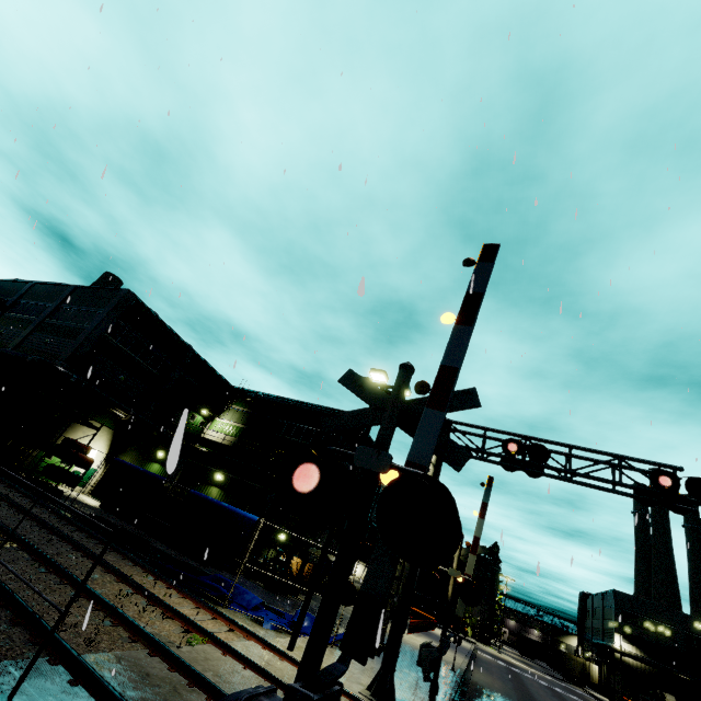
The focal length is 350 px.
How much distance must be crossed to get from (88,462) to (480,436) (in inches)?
840

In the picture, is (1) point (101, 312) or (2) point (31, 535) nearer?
(2) point (31, 535)

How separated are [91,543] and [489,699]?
20.6m

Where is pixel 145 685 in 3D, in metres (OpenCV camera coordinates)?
(-3.47, 5.66, 5.93)

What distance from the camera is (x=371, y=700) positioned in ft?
31.6

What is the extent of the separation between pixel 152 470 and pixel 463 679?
25362 mm

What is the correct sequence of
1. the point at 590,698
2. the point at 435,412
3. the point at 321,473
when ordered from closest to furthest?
the point at 321,473
the point at 435,412
the point at 590,698

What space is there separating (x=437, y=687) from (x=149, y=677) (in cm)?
907

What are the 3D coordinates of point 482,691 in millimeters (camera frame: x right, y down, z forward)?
(7261, 18769, 19281)

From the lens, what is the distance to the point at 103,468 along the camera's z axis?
29531 mm

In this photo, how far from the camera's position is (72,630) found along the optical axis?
6730 mm

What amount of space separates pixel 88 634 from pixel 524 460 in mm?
12445

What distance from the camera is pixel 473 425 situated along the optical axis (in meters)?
13.4

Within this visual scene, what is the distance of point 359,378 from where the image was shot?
4793 mm

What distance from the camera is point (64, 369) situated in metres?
25.3

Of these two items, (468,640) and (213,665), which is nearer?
(213,665)

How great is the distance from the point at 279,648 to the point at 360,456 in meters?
10.1

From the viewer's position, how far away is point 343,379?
16.0 feet

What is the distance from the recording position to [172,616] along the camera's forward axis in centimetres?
949

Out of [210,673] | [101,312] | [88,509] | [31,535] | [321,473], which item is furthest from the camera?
[101,312]

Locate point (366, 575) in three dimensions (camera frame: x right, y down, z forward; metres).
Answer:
(0.15, 2.09, 3.25)

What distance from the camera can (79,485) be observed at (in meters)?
28.0

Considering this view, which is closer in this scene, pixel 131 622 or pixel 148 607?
pixel 131 622
